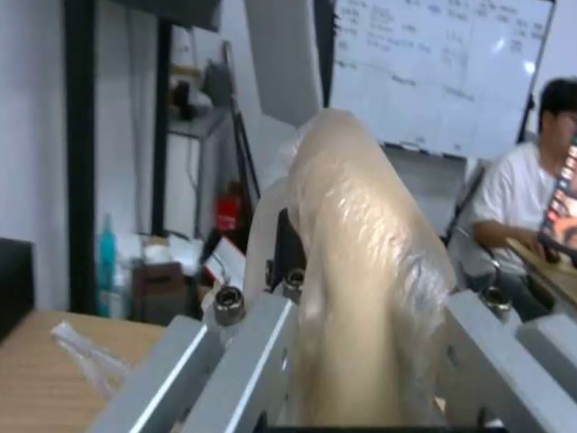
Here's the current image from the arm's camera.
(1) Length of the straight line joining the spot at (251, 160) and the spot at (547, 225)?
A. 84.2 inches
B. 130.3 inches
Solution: A
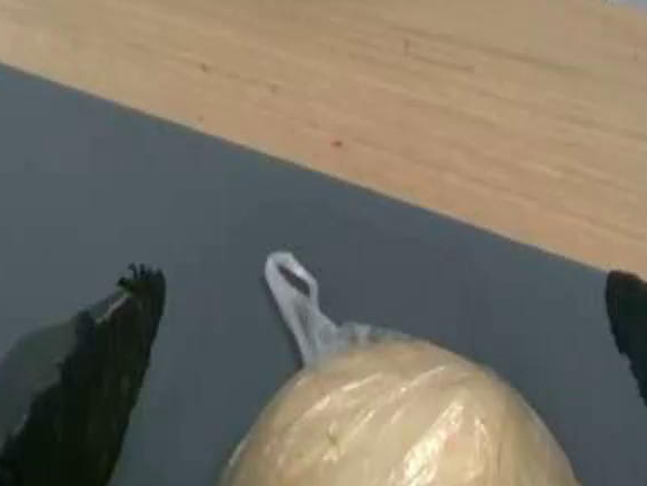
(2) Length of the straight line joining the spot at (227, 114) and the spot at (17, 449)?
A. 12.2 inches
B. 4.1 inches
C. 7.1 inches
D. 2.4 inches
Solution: C
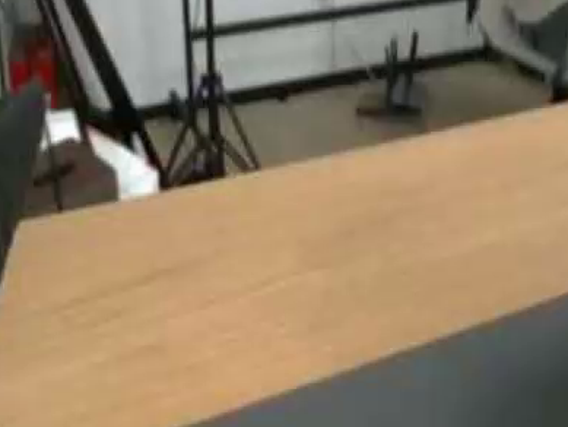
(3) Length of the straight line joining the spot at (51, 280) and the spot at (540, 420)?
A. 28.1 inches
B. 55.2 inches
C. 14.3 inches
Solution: C
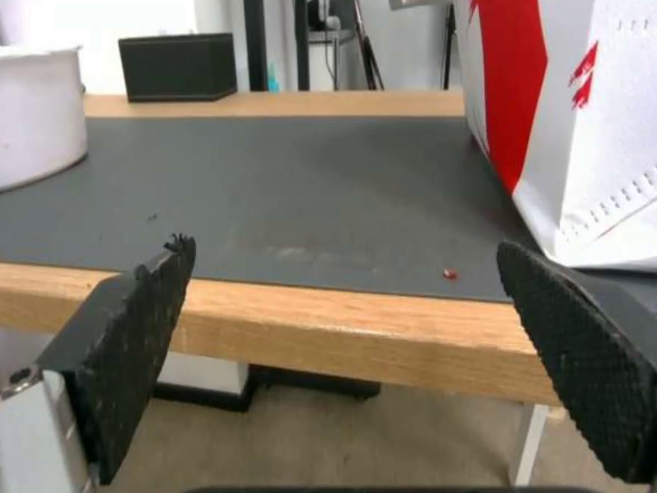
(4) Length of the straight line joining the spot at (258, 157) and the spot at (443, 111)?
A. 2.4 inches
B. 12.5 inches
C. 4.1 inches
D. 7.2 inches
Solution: B
